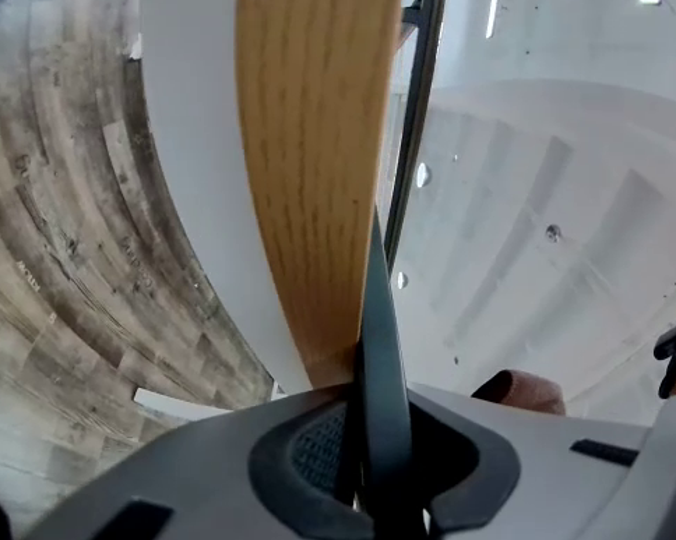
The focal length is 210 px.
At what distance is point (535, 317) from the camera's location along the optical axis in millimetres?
2227

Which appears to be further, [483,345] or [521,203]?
[483,345]

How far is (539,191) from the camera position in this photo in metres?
2.244

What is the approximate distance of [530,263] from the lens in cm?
244.8

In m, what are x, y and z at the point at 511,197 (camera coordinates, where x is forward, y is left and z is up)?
(2.863, -2.968, 1.333)

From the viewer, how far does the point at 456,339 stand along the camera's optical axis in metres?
4.361

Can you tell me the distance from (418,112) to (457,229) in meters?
4.723

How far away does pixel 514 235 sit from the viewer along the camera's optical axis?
281.0 cm

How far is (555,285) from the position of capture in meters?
1.947

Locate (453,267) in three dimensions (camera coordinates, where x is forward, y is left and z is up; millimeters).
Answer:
(4718, -2808, 90)

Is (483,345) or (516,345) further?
(483,345)

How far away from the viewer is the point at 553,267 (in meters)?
1.991

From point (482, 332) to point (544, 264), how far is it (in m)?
1.852

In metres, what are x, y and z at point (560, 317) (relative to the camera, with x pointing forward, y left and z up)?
(1.794, -2.828, -0.597)

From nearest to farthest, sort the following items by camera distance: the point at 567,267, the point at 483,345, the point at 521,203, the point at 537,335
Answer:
the point at 567,267, the point at 537,335, the point at 521,203, the point at 483,345

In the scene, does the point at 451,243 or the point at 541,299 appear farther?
the point at 451,243

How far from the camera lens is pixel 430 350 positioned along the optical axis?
521.8cm

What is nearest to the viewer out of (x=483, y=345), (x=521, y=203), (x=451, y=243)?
(x=521, y=203)

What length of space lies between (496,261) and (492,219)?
0.853 metres

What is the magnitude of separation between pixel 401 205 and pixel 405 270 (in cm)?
655.9

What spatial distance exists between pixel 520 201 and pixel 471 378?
362.6cm

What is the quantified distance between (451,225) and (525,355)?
3.501 metres

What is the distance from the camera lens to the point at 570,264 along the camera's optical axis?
5.638 feet
